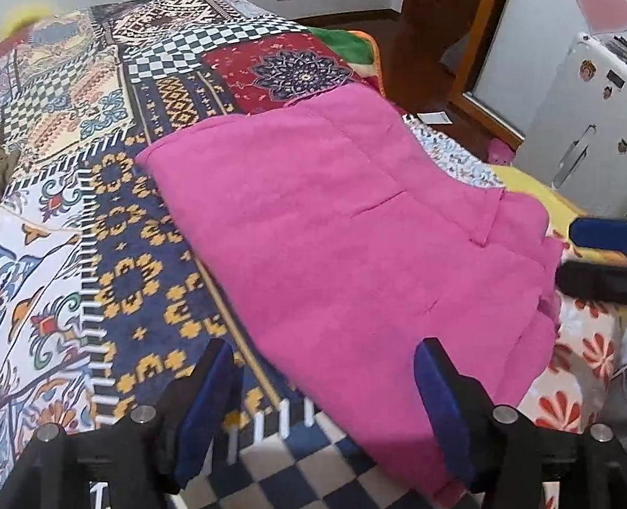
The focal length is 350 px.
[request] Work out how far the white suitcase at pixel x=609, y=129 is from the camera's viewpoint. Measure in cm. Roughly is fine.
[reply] 54 cm
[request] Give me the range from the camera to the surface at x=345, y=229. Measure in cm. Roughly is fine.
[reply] 16 cm
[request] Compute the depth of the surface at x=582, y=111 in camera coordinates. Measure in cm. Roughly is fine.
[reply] 61 cm
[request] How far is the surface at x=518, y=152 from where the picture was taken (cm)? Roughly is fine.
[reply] 88 cm
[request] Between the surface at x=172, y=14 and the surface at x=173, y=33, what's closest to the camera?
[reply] the surface at x=173, y=33
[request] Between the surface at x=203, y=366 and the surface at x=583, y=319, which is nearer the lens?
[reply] the surface at x=203, y=366
